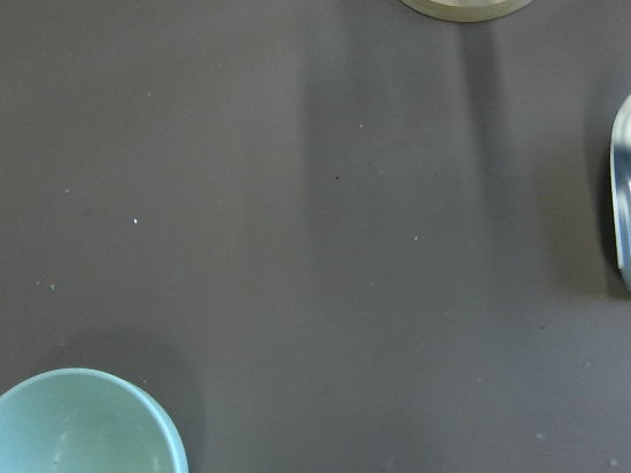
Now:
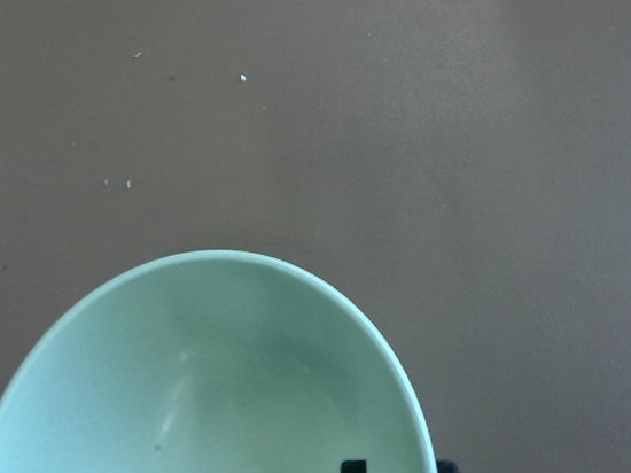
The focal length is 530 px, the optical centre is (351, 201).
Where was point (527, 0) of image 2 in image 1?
[320, 196]
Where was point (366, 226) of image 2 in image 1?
[196, 337]
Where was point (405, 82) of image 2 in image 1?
[236, 242]
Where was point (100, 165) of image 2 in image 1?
[34, 270]
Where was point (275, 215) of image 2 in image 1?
[143, 322]
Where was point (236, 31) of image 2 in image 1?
[135, 185]
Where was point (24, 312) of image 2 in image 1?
out of view
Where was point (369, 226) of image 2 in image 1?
[198, 337]
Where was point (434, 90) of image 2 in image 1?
[252, 250]
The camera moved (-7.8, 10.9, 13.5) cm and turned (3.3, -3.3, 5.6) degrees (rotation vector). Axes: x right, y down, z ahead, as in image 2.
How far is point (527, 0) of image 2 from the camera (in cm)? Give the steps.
In image 1: (320, 196)
Lens distortion: small
Without the rotation = (320, 196) rotated by (-3.3, 3.3, -5.6) degrees = (352, 228)
Disparity in y = 228 − 0 = 228 px
Pixels from centre = 228 − 201 = 27 px
Depth = (focal length × move down − pixels from centre × move ahead) ÷ disparity = (530 × 10.9 − 27 × 13.5) ÷ 228 = (5777 − 364.5) ÷ 228 = 5412.5 ÷ 228 = 23.7 cm
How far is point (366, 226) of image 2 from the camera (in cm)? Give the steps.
In image 1: (196, 337)
Lens distortion: small
Without the rotation = (196, 337) rotated by (-3.3, 3.3, -5.6) degrees = (242, 381)
Disparity in y = 381 − 226 = 155 px
Pixels from centre = 381 − 201 = 180 px
Depth = (focal length × move down − pixels from centre × move ahead) ÷ disparity = (530 × 10.9 − 180 × 13.5) ÷ 155 = (5777 − 2430) ÷ 155 = 3347 ÷ 155 = 21.6 cm
